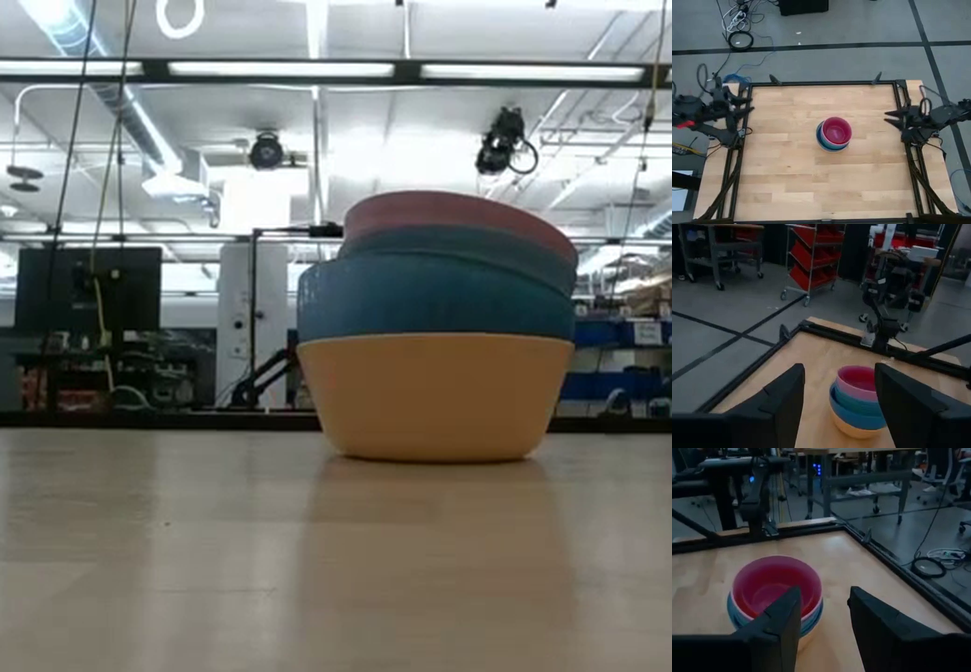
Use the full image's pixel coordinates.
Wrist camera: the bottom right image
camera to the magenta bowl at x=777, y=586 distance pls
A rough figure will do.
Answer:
~42 cm.
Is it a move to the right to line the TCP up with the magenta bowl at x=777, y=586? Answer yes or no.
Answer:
No.
